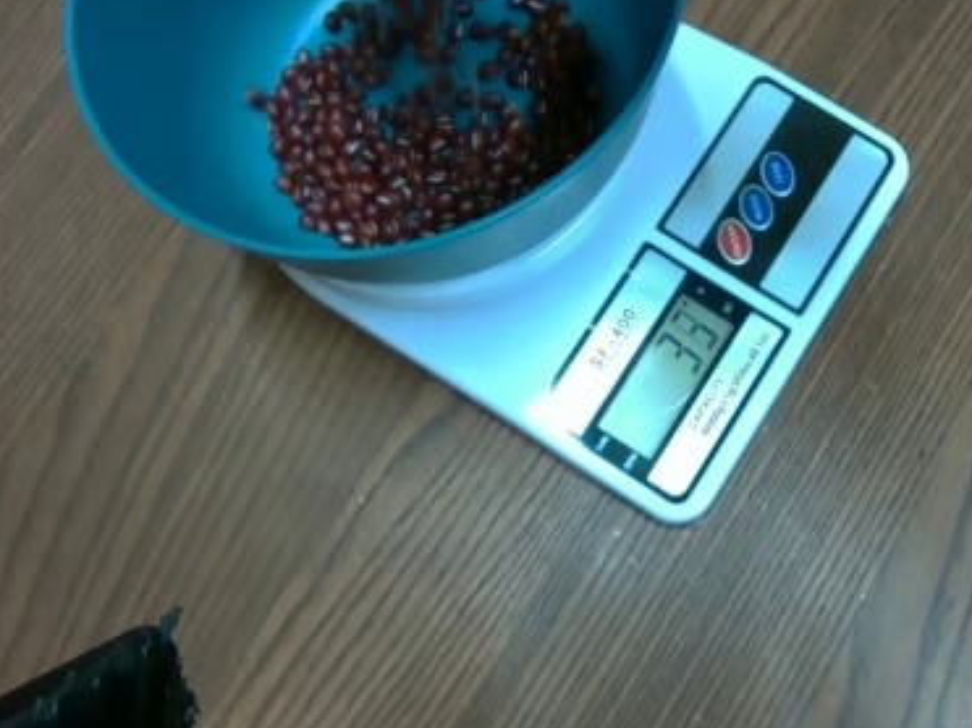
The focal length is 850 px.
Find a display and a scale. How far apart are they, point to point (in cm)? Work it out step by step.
Display: at (692, 333), depth ≈ 27.7 cm
Scale: at (622, 339), depth ≈ 27.6 cm
Gap in the image plane ≈ 2.3 cm
Depth gap = 27.7 - 27.6 = 0.1 cm
Distance = sqrt(gap in the image plane^2 + depth gap^2) = sqrt(2.3^2 + 0.1^2) = 2.3 cm
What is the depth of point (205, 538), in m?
0.291
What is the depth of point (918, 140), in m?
0.307
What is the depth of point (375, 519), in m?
0.288
